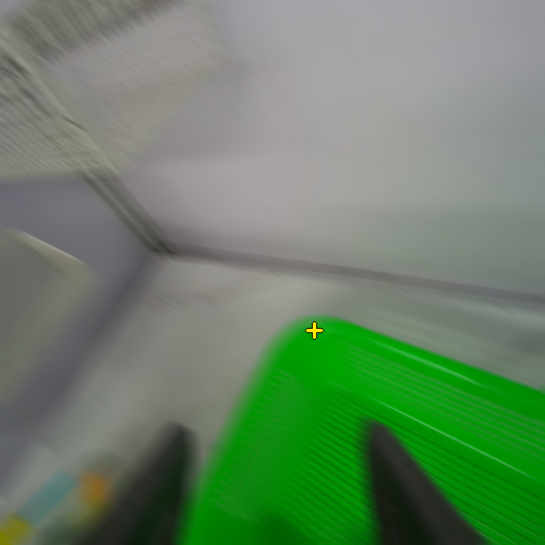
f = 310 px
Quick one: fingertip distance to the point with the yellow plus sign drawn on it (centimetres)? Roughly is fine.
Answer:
24
